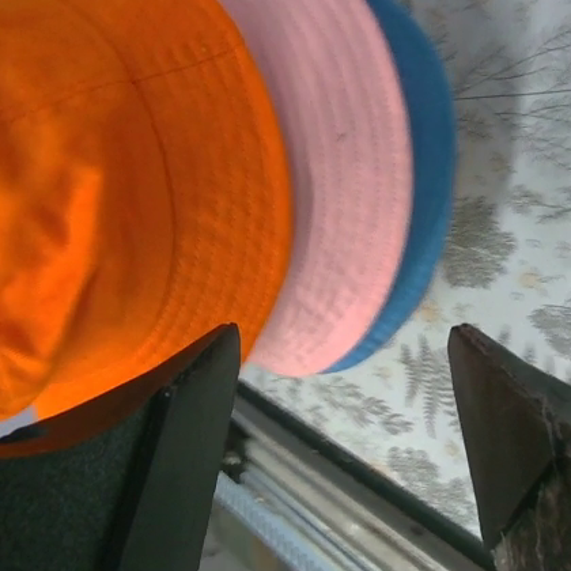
(1) Project the fingertip-to-pink hat @ (307, 25) vector onto the approach axis: how long is it? Use cm. Just the number.
Solution: 13.3
(2) What distance lies between the blue hat @ (431, 123) and the tips of the gripper? Use cm. Just the number.
Solution: 13.2
(3) How much farther forward along the gripper's pointing direction is the orange hat @ (99, 185) than the fingertips? Use cm. Just the number.
Solution: 4.5
(4) Relative to my fingertips, how far to the side is the orange hat @ (99, 185)? Use cm.
Solution: left by 7.9
(5) Would you say the pink hat @ (307, 25) is left or right of the gripper?
Solution: left
